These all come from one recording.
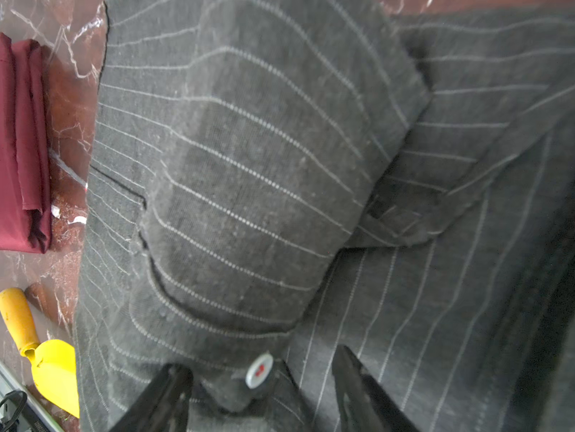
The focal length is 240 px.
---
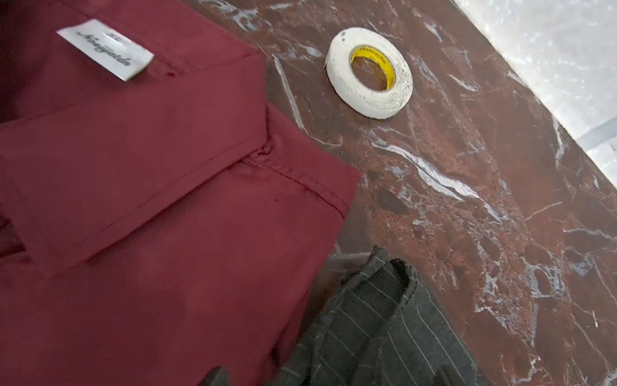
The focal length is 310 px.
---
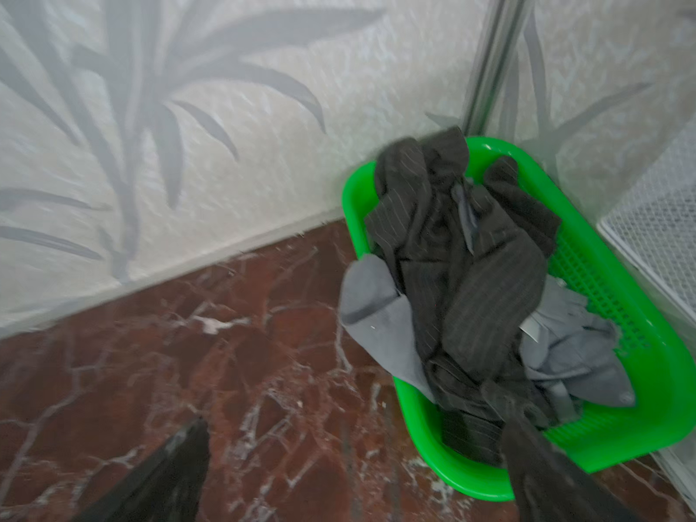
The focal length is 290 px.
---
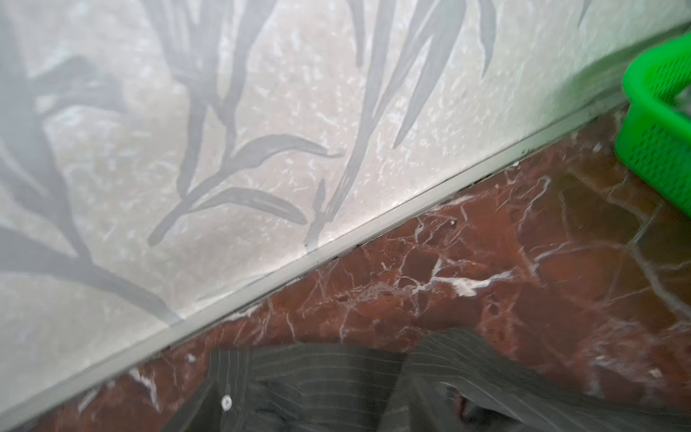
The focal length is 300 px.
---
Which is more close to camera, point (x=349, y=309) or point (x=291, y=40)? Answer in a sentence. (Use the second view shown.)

Of point (x=349, y=309) and point (x=291, y=40), the lower depth value goes to point (x=349, y=309).

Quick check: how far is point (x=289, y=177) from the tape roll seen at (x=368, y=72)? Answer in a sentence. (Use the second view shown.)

Measured point to point, point (x=289, y=177) and the tape roll seen at (x=368, y=72) are 13.9 cm apart.

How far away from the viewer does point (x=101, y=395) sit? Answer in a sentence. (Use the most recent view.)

Point (x=101, y=395) lies at roughly 32.5 cm from the camera.

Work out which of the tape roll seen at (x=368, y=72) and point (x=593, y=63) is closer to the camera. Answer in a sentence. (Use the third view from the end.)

Measured from the camera, the closer of the tape roll seen at (x=368, y=72) and point (x=593, y=63) is the tape roll seen at (x=368, y=72).

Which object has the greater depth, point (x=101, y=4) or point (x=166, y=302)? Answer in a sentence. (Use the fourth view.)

From the camera's viewpoint, the farther of point (x=101, y=4) and point (x=166, y=302) is point (x=166, y=302).

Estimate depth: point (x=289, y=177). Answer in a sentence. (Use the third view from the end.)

Looking through the camera, point (x=289, y=177) is about 16.7 cm away.

